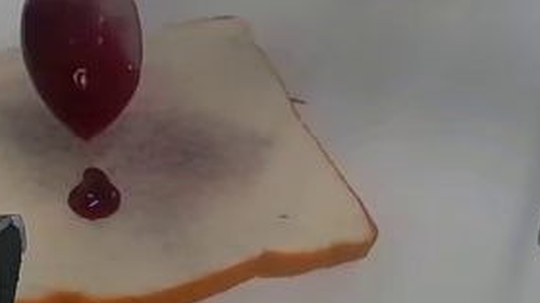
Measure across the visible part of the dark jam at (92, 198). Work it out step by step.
Actual span ≈ 1.4 cm
Edge pixels: (77, 214), (110, 181)
Apparent span = √((110 - 77)² + (214 - 181)²) = 47 px
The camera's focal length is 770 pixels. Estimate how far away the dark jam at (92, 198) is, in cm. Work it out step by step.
Depth = focal length × actual span / apparent span = 770 × 1.4 / 47 = 22.9 cm
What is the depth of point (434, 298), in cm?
24.2
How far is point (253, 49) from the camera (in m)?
0.28
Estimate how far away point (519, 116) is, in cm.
31.3
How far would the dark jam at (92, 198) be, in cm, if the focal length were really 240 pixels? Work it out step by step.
Depth = focal length × actual span / apparent span = 240 × 1.4 / 47 = 7.1 cm
